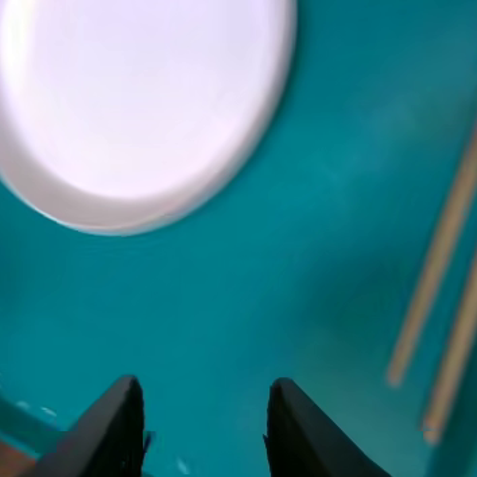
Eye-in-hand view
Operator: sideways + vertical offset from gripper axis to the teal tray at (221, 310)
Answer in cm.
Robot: Right: 0.8 cm; down: 5.1 cm.
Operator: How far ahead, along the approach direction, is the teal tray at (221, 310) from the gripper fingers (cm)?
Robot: 11.3 cm.
